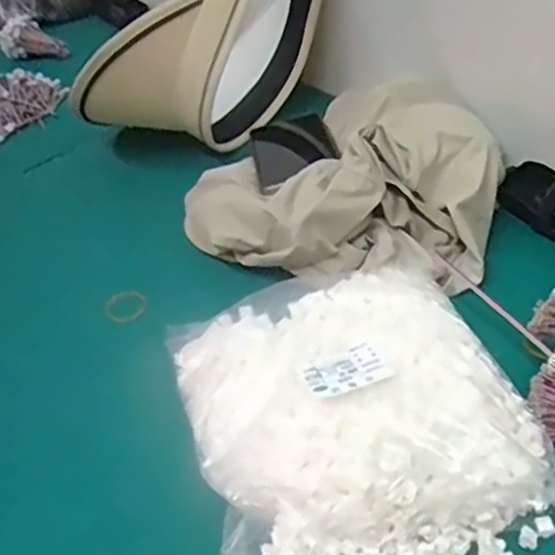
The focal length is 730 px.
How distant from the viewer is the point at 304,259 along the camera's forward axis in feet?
1.799

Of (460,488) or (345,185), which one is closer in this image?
(460,488)

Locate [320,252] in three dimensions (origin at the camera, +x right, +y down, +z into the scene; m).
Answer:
(0.033, -0.019, 0.545)

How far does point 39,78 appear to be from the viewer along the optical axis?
893mm

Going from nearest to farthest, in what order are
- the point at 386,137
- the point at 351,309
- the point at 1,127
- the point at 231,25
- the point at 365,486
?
the point at 365,486, the point at 351,309, the point at 386,137, the point at 231,25, the point at 1,127

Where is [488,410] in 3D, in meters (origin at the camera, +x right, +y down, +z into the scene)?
(0.121, 0.076, 0.418)

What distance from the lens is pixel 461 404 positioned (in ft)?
1.369

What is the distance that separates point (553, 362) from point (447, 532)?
0.118 m

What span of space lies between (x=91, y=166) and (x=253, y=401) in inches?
16.59

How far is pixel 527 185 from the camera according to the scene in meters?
0.606

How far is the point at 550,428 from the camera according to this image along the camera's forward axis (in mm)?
429

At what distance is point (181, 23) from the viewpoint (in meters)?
0.611

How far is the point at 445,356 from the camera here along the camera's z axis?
44.7cm

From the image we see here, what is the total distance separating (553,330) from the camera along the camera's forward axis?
0.439 meters

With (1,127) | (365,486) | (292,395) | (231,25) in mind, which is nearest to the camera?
(365,486)

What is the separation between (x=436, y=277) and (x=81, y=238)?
1.385ft

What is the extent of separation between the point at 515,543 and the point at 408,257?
21.7 cm

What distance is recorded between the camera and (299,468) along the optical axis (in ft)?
1.345

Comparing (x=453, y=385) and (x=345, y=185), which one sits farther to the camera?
(x=345, y=185)

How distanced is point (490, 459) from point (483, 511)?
0.095 ft

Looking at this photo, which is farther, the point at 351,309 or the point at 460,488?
the point at 351,309

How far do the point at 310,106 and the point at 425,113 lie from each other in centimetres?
21.7

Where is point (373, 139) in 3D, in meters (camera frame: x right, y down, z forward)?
(0.073, -0.105, 0.544)
